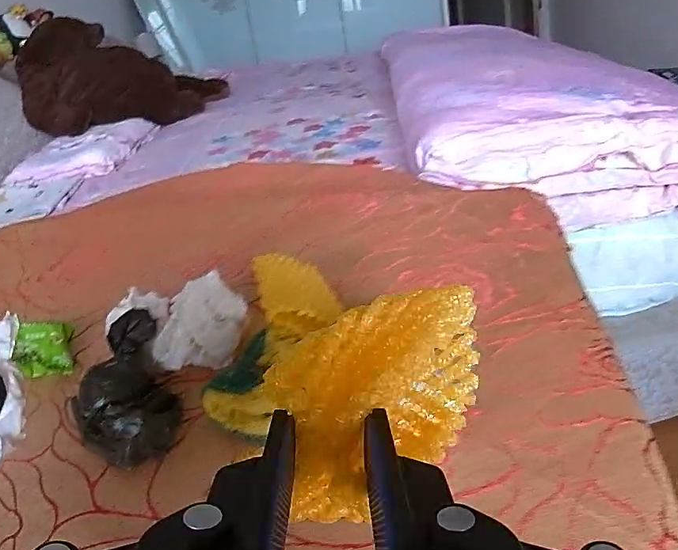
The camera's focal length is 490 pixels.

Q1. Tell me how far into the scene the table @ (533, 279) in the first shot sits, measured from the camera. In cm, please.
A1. Approximately 30.5 cm.

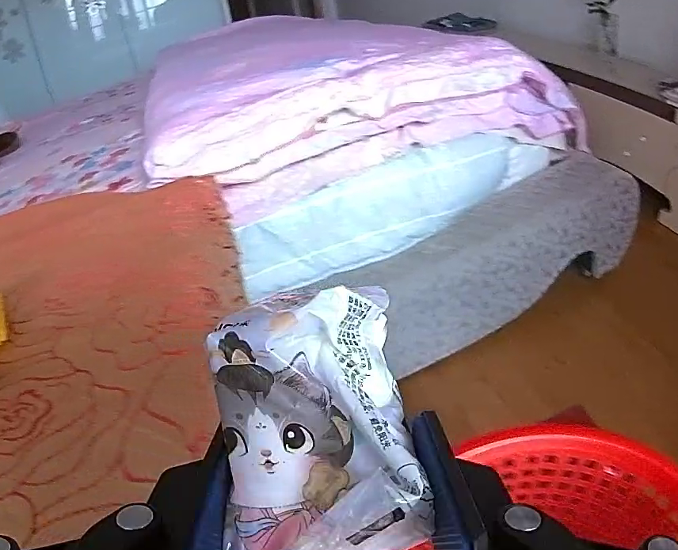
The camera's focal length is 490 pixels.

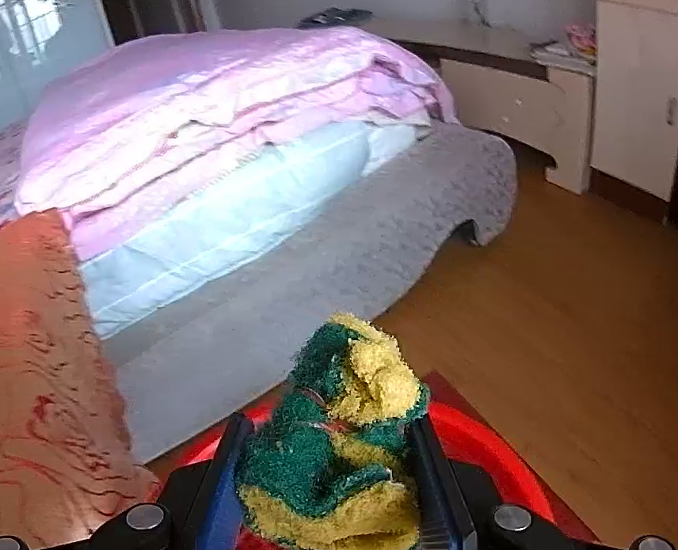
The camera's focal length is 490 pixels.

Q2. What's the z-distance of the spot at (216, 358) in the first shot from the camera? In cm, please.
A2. Approximately 24.8 cm.

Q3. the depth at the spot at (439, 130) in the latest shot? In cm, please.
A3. Approximately 111.2 cm.

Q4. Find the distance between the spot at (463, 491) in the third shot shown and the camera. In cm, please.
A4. Approximately 8.3 cm.

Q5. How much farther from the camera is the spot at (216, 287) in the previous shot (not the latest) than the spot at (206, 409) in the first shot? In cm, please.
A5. 12.1 cm.

